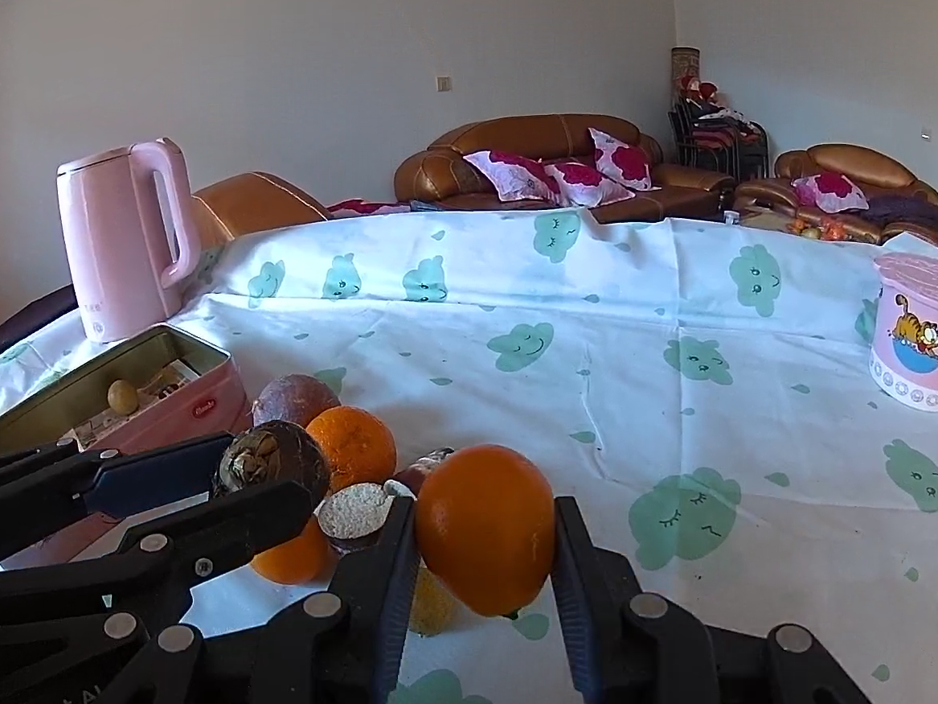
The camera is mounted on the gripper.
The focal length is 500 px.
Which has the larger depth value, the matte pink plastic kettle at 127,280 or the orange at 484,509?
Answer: matte pink plastic kettle
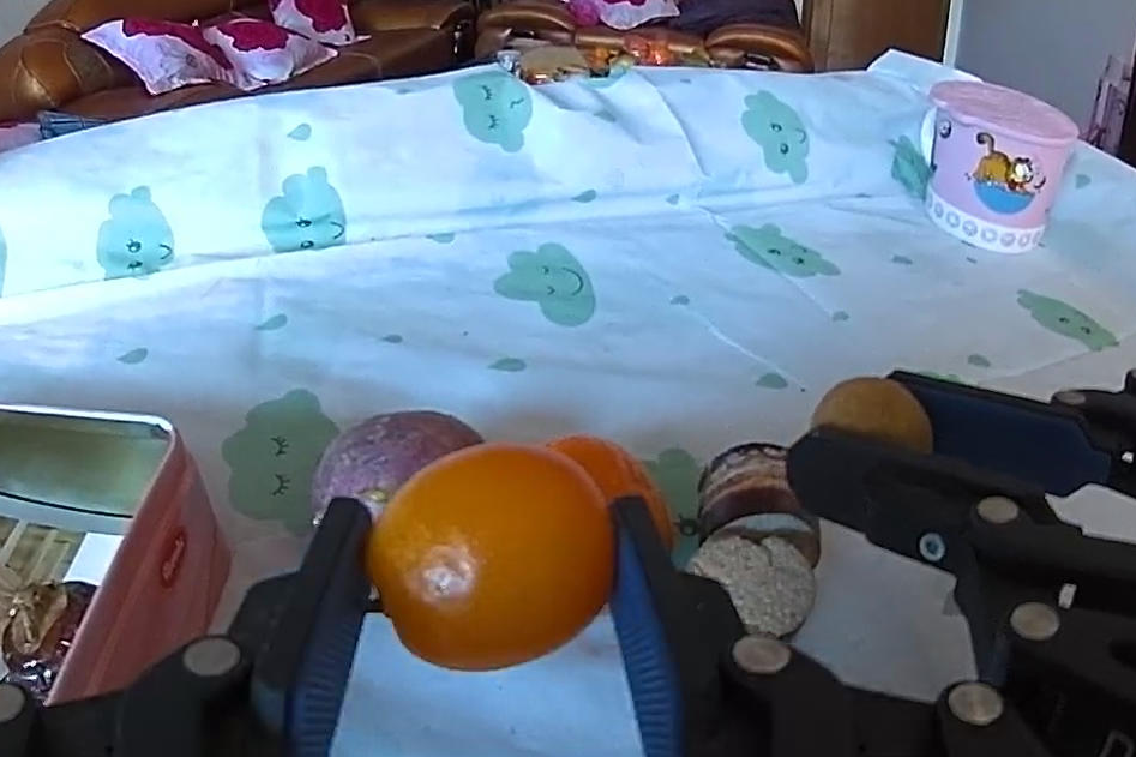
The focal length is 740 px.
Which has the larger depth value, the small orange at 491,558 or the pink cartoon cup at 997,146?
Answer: pink cartoon cup
